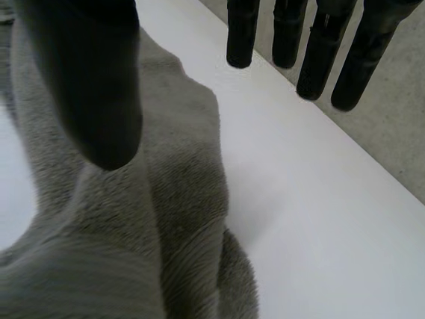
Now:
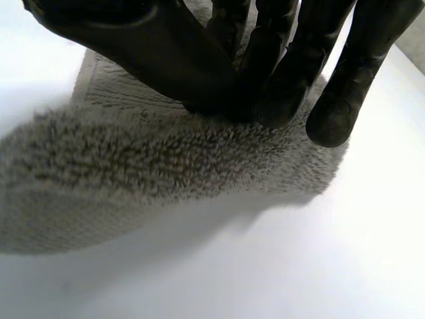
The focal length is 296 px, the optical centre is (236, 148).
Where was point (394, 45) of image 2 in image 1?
[349, 138]
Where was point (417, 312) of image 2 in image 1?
out of view
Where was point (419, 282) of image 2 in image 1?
out of view
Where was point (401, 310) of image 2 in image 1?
out of view
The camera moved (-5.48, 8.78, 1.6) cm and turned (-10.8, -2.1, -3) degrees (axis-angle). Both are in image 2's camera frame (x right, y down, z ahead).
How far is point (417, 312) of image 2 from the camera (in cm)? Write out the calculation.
Match in image 1: out of view, so can't triangulate
Depth by eye ≈ 17.3 cm
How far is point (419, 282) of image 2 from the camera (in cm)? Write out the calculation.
Match in image 1: out of view, so can't triangulate
Depth by eye ≈ 18.9 cm
